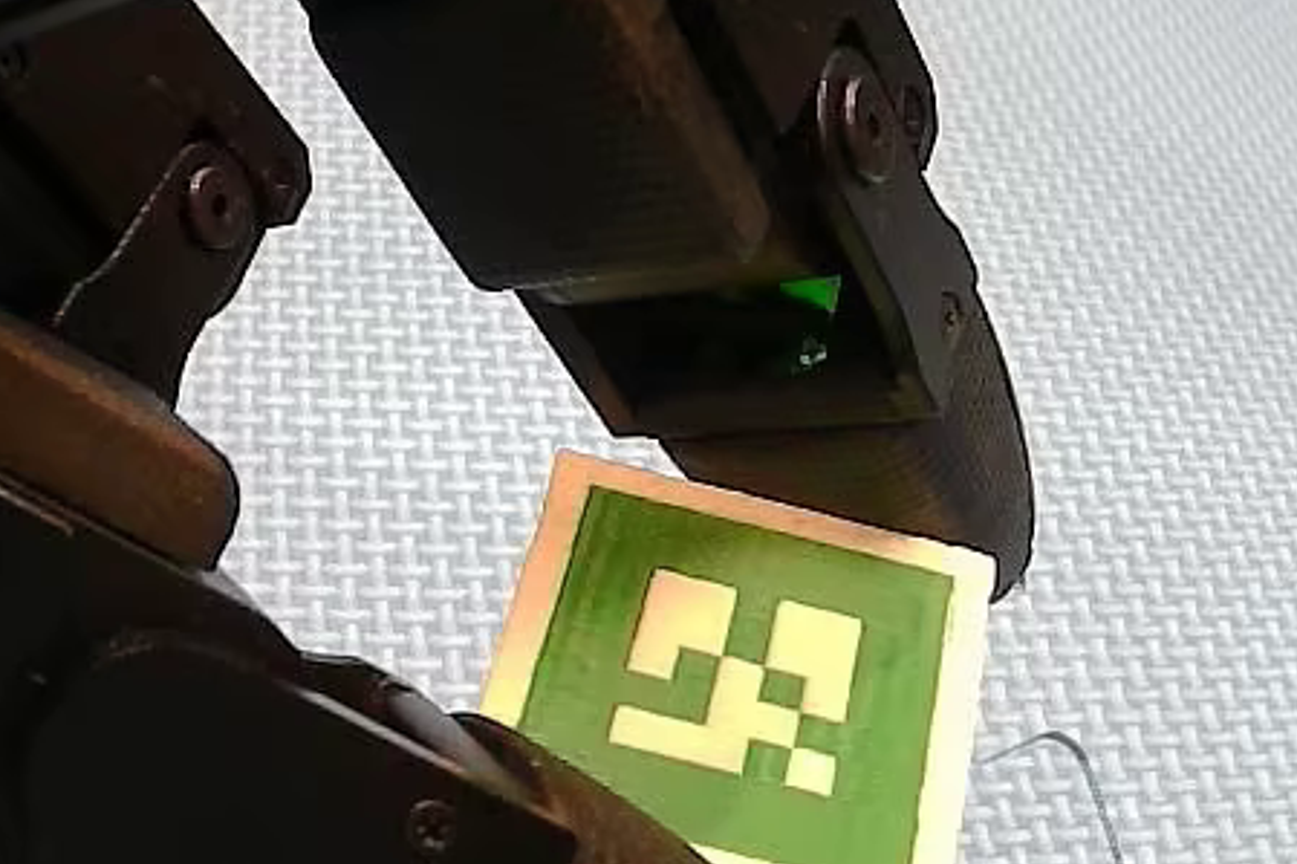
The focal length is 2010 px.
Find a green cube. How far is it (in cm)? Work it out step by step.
Position in the image: (761, 666)
Edges: (489, 691), (960, 808)
Size in the image = √((960 - 489)² + (808 - 691)²) = 485 px
Actual size ≈ 2.1 cm
Distance from the camera = focal length · actual size / size in the image = 2010 · 2.1 / 485 = 8.7 cm
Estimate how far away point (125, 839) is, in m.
0.08
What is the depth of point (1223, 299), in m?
0.33
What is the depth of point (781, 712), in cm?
8.6
